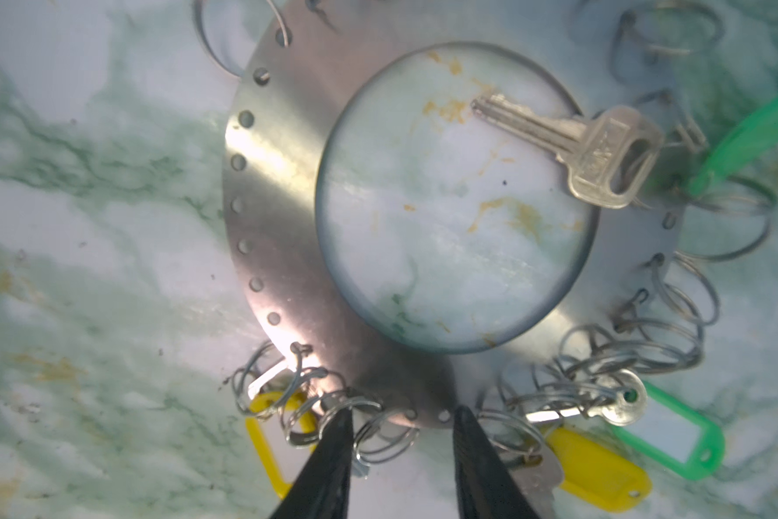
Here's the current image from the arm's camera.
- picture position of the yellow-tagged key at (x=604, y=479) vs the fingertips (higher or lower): lower
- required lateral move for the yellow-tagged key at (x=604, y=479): right
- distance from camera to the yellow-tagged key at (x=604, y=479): 0.111 meters
